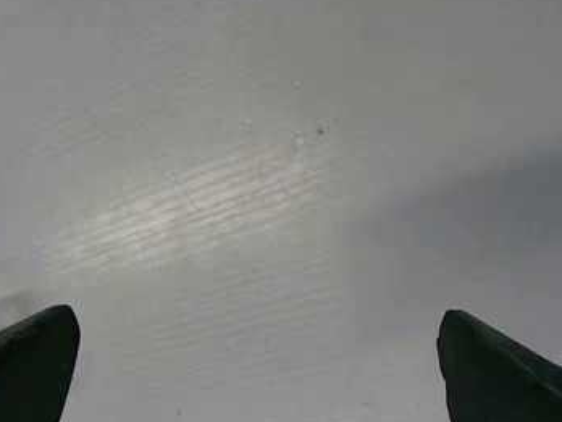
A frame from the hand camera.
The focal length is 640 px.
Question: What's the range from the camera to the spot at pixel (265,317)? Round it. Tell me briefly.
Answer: The range from the camera to the spot at pixel (265,317) is 12 in.

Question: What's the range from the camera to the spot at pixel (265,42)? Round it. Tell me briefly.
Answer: The range from the camera to the spot at pixel (265,42) is 12 in.

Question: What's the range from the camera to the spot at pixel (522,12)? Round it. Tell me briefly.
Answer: The range from the camera to the spot at pixel (522,12) is 10 in.

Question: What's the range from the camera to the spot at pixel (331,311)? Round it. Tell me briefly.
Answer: The range from the camera to the spot at pixel (331,311) is 12 in.

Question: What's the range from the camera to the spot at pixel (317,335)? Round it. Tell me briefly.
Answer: The range from the camera to the spot at pixel (317,335) is 12 in.

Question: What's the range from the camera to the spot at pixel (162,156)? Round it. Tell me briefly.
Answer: The range from the camera to the spot at pixel (162,156) is 12 in.

